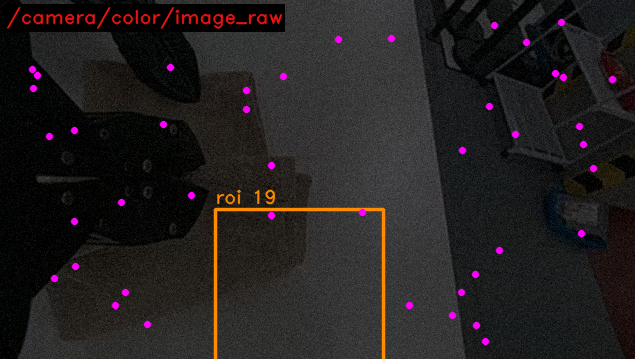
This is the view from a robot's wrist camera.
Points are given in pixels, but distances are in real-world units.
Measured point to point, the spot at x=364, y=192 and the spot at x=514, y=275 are 142.6 centimetres apart.
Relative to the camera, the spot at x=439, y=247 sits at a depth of 40.2 centimetres.
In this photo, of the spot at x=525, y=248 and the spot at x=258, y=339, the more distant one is the spot at x=525, y=248.
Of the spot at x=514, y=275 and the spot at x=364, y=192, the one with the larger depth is the spot at x=514, y=275.
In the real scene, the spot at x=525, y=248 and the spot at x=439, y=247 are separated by 147.8 centimetres, point to point.
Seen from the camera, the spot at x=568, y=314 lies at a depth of 151.2 centimetres.
